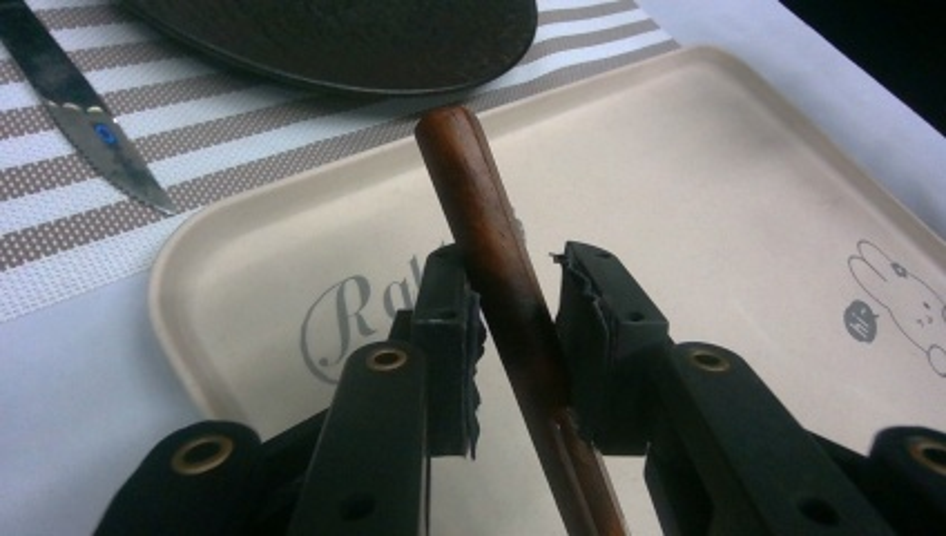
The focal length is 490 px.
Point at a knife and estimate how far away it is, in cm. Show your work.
Position in the image: (76, 108)
Endpoints: (61, 126), (100, 97)
Size in pixels = √((100 − 61)² + (126 − 97)²) = 49 px
Actual size ≈ 1.6 cm
Distance from the camera = focal length × actual size ÷ size in pixels = 490 × 1.6 ÷ 49 = 16.0 cm
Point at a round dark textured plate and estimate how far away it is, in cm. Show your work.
Position in the image: (382, 48)
Endpoints: (192, 46), (527, 46)
Size in pixels = 527 − 192 = 335 px
Actual size ≈ 14.1 cm
Distance from the camera = focal length × actual size ÷ size in pixels = 490 × 14.1 ÷ 335 = 20.6 cm
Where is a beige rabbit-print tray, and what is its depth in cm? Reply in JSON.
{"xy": [665, 164], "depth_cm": 25.8}
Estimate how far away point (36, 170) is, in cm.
14.5
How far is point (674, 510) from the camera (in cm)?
6.7
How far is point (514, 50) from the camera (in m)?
0.23
